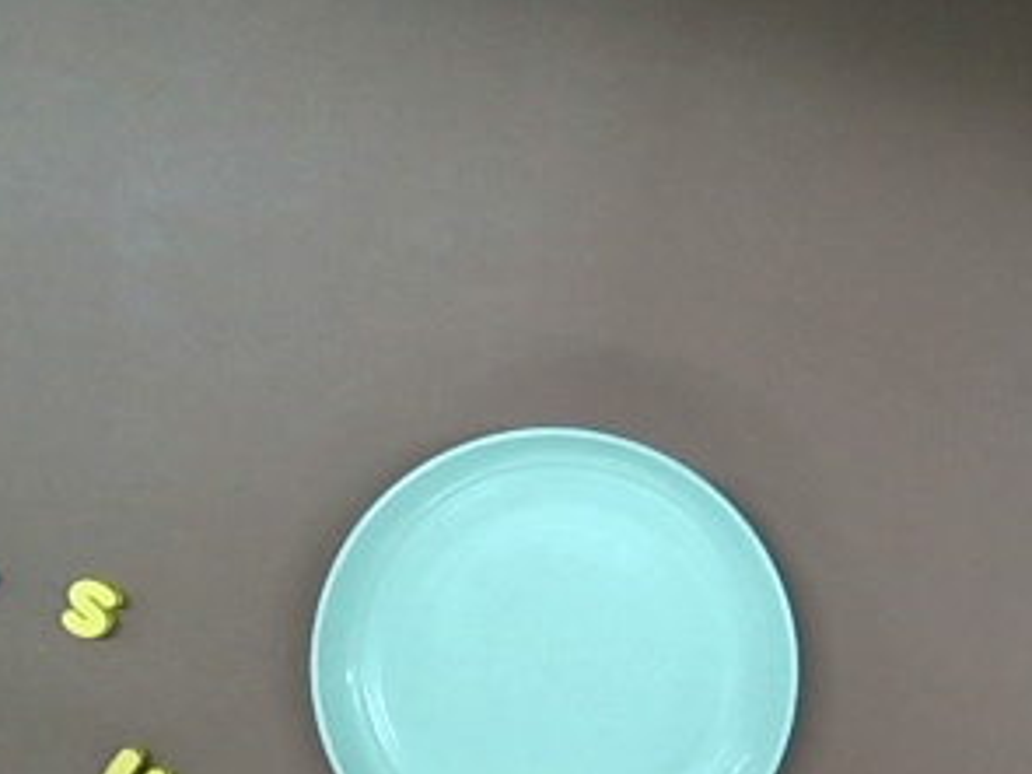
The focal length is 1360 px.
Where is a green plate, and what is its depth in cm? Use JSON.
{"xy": [550, 625], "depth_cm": 57.1}
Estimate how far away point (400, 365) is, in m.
0.57
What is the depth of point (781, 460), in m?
0.57
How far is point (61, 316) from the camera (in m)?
0.56
